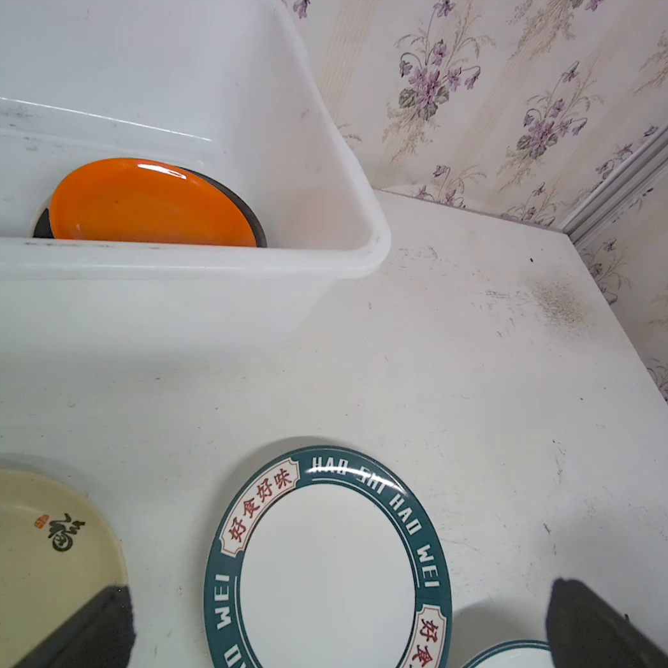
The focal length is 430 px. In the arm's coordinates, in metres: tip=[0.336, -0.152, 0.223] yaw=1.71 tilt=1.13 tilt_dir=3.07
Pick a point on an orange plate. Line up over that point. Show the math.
Orange plate: at (152, 204)
Spot straight below the gripper: (201, 659)
Offset right in the picture ≈ -0.103 m
Offset up in the picture ≈ 0.301 m
Picture right, in the arm's axes = (cos(yaw), sin(yaw)) = (cos(1.71), sin(1.71)) = (-0.139, 0.990)
Picture up, in the arm's axes = (-sin(yaw), cos(yaw)) = (-0.990, -0.139)
Move = offset right * picture right + offset up * picture up = -0.103 * (-0.139, 0.990) + 0.301 * (-0.990, -0.139) = (-0.284, -0.144) m
New position = tip + move = (0.336, -0.152) + (-0.284, -0.144) = (0.052, -0.296) m
Length of the move = sqrt((-0.284)^2 + (-0.144)^2) = 0.318 m
Lined up to begin with (within 0.02 m)? 0.318 >= 0.02, so no
